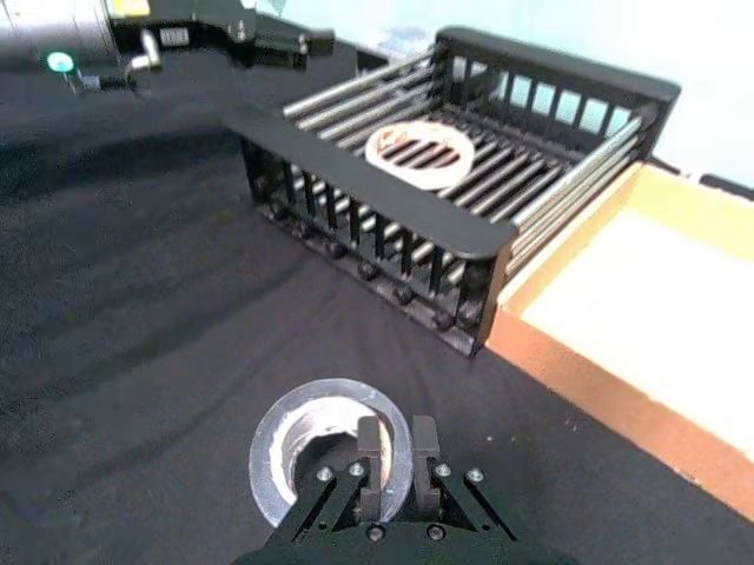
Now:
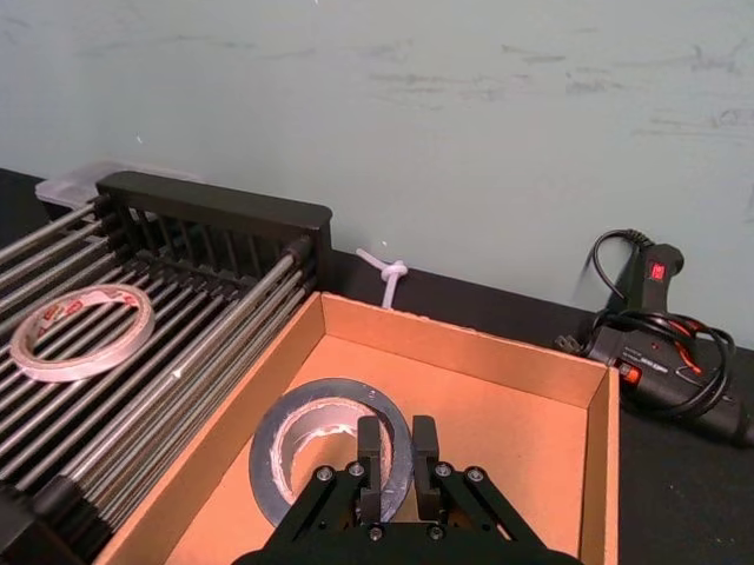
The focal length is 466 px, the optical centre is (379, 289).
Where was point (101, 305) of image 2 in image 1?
[419, 141]
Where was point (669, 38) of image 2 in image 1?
out of view
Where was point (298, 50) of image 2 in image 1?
out of view
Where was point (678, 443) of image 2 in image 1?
out of view
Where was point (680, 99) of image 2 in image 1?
out of view
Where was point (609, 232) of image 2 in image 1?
out of view
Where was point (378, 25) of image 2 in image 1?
out of view
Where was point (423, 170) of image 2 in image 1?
out of view
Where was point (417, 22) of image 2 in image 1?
out of view
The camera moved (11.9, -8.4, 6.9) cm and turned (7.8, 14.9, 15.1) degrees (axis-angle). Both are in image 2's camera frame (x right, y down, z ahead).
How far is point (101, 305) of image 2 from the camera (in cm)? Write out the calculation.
In image 1: (419, 141)
Lens distortion: small
Without the rotation = (419, 141) rotated by (-7.8, -14.9, -15.1) degrees = (267, 216)
Parallax in x = 267 - 101 = 166 px
Pixels from centre = 267 - 379 = -112 px
Depth = (focal length * move right - pixels from centre * move ahead) / parallax = (466 * 11.9 - (-112) * 6.9) / 166 = (5545.4 - (-772.8)) / 166 = 6318.2 / 166 = 38.1 cm
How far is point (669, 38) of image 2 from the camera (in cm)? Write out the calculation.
In image 1: out of view, so can't triangulate
Estimated depth ≈ 26.1 cm
